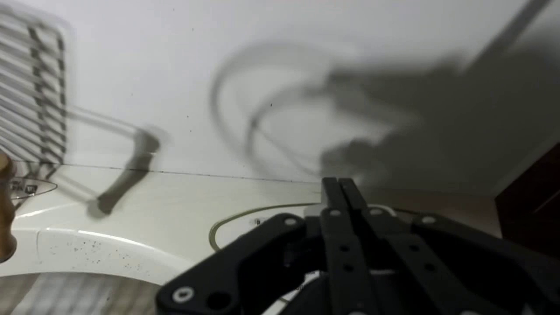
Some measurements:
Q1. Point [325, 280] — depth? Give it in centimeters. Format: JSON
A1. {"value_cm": 9.1}

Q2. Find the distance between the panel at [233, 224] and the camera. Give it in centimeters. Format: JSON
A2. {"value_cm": 38.1}

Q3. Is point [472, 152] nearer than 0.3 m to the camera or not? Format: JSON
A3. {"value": false}

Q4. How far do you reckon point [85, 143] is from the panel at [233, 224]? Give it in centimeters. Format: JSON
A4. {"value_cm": 18.4}

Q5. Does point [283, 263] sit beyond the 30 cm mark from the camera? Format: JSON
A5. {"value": false}

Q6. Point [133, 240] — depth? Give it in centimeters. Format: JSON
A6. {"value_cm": 35.1}

